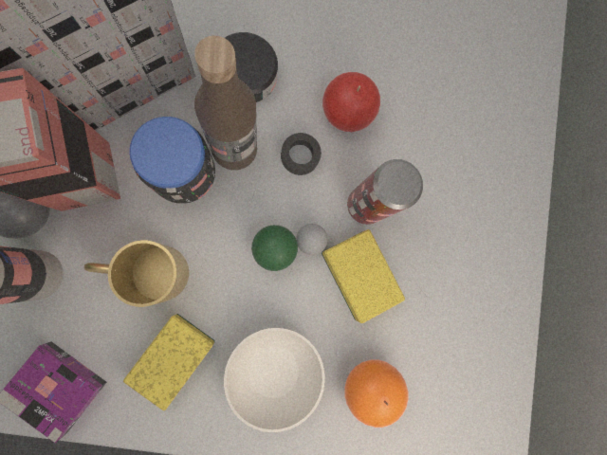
depth reading for the box near (51, 391) (meters)	0.451
the spot at (124, 297) distance from lens (meters)	0.434
farther from viewpoint the sponge near (169, 361) vs the spot at (107, 454)	spot at (107, 454)
nearer item, the jar near (173, 159) vs the spot at (480, 317)	jar near (173, 159)
depth of the spot at (115, 100) (meters)	0.482
